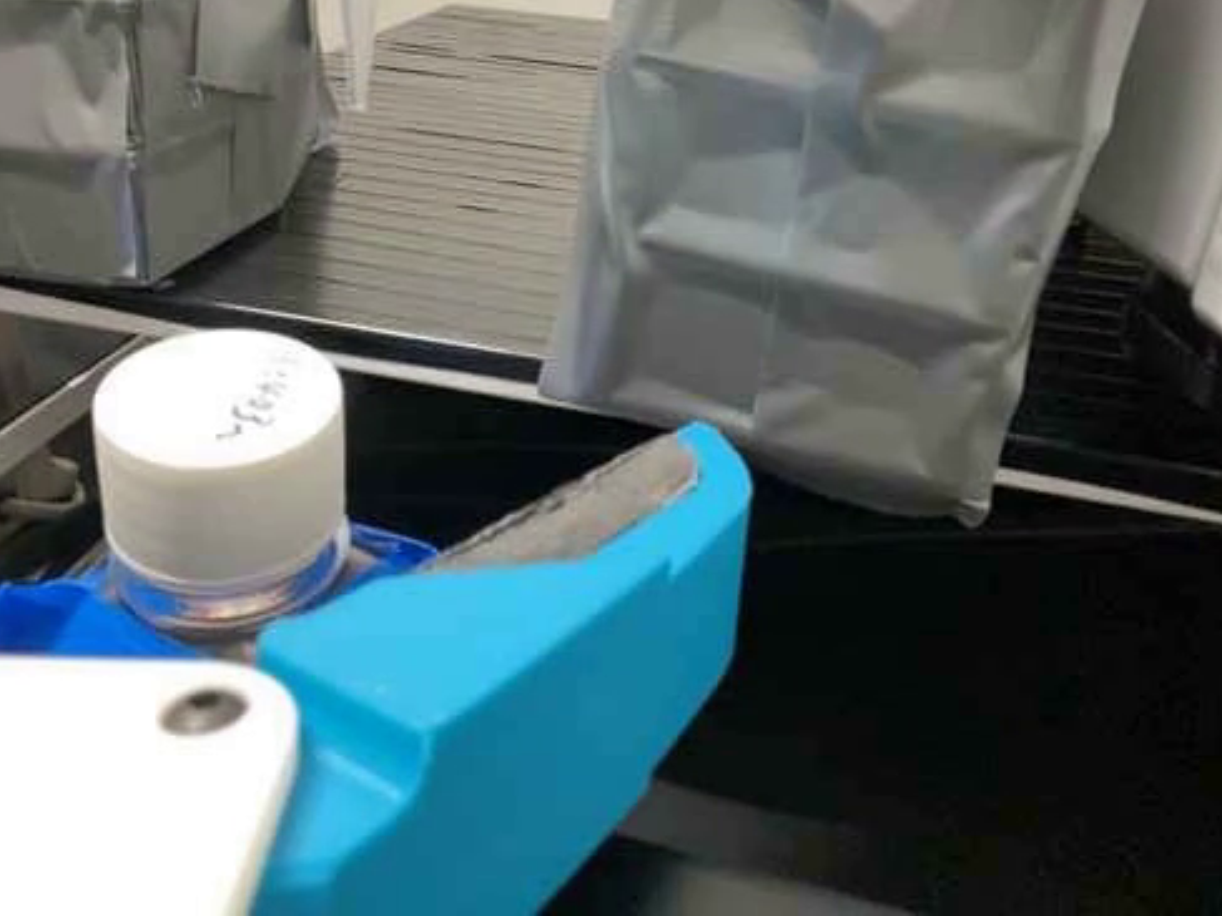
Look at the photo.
What width must the gripper clear to close on the white cap? Roughly 3.7 centimetres
